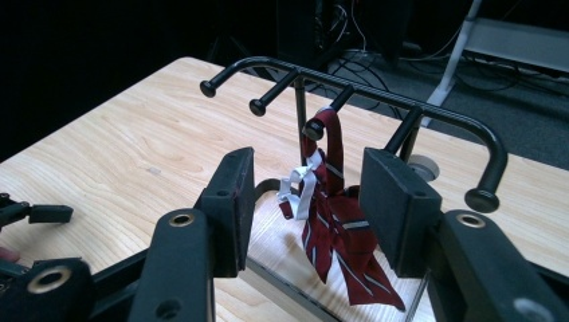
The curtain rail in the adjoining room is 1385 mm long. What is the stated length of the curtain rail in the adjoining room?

1385 mm

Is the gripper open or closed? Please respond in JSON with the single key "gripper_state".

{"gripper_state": "open"}

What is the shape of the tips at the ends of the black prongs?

Rounded knobs

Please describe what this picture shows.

A dark gripper is positioned in front of a black rack on a light wood-grain table, with a dark red striped tie and a white strap hanging from the rack.

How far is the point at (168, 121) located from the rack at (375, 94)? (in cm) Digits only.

40.1

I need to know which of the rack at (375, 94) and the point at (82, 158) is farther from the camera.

point at (82, 158)

